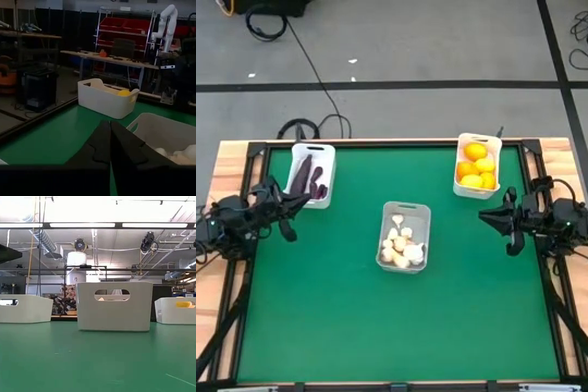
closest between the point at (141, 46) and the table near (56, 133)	table near (56, 133)
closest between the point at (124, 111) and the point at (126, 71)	point at (124, 111)
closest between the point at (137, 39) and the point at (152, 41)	point at (152, 41)
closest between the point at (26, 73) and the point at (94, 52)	point at (26, 73)
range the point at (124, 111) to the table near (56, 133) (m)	0.23
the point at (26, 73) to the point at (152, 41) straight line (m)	1.77
